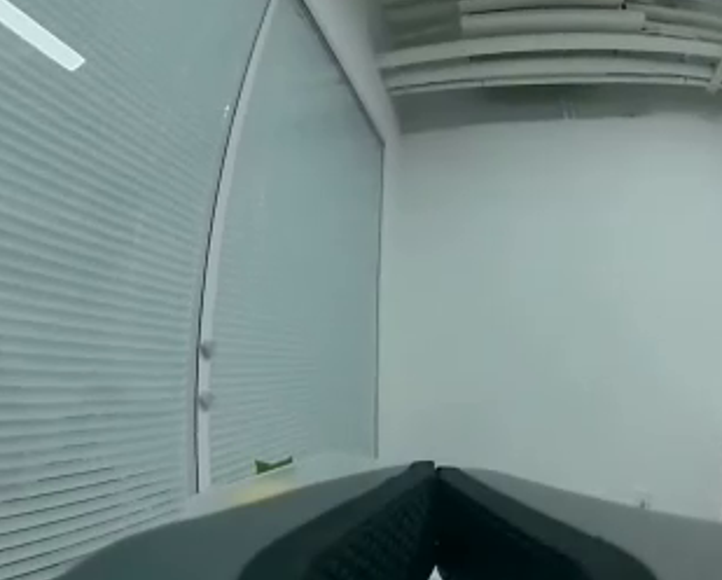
Query: is the camera less than 3 feet away from the spot at column 365, row 197
Write 1 for yes and 0 for no.
Result: 0
Query: how far between the spot at column 466, row 216 and the spot at column 582, row 314
(Unit: feet)
Result: They're about 2.8 feet apart.
Query: does the camera sit more than 4 feet from the spot at column 646, row 87
Write 1 for yes and 0 for no.
Result: 1
Query: Quick sanity check: the spot at column 641, row 349 more than 9.4 feet out from the camera? Write 1 for yes and 0 for no.
Result: 0
Query: Estimate depth: the spot at column 543, row 33. (Unit: feet)
Result: Close to 5.0 feet.
Query: Checking: how far is the spot at column 365, row 197 from the spot at column 646, row 87? (Unit: feet)
Result: roughly 7.2 feet
Query: Range to the spot at column 466, row 216? (Unit: feet)
Result: Maybe 6.4 feet.
